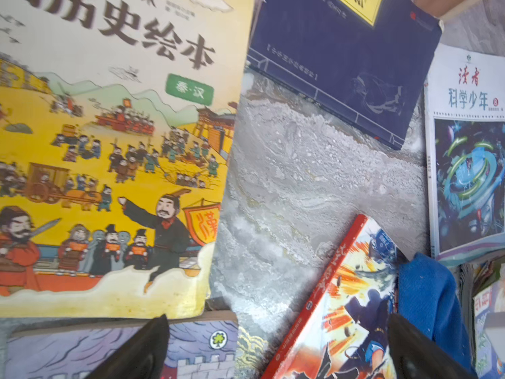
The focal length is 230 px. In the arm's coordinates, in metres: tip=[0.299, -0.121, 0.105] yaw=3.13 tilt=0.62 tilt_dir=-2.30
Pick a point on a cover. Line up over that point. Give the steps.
Cover: pixel (467, 87)
Where the gripper would land: (227, 264)
Error right in the image ≈ 0.319 m
Error up in the image ≈ 0.184 m
Image right, in the arm's axes = (cos(yaw), sin(yaw)) = (cos(3.13), sin(3.13)) = (-1.000, 0.012)
Image up, in the arm's axes = (-sin(yaw), cos(yaw)) = (-0.012, -1.000)
Move = error right × image right + error up × image up = 0.319 × (-1.000, 0.012) + 0.184 × (-0.012, -1.000) = (-0.321, -0.180) m
New position = tip + move = (0.299, -0.121) + (-0.321, -0.180) = (-0.022, -0.301) m
Length of the move = √((-0.321)² + (-0.180)²) = 0.368 m
Lined up to begin with (within 0.02 m)? 0.368 ≥ 0.02, so no
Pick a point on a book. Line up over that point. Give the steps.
Book: pixel (99, 89)
Where the gripper would land: (227, 264)
Error right in the image ≈ -0.079 m
Error up in the image ≈ 0.113 m
Image right, in the arm's axes = (cos(yaw), sin(yaw)) = (cos(3.13), sin(3.13)) = (-1.000, 0.012)
Image up, in the arm's axes = (-sin(yaw), cos(yaw)) = (-0.012, -1.000)
Move = error right × image right + error up × image up = -0.079 × (-1.000, 0.012) + 0.113 × (-0.012, -1.000) = (0.078, -0.114) m
New position = tip + move = (0.299, -0.121) + (0.078, -0.114) = (0.377, -0.235) m
Length of the move = √(0.078² + (-0.114)²) = 0.138 m
Lined up to begin with (within 0.02 m)? 0.138 ≥ 0.02, so no
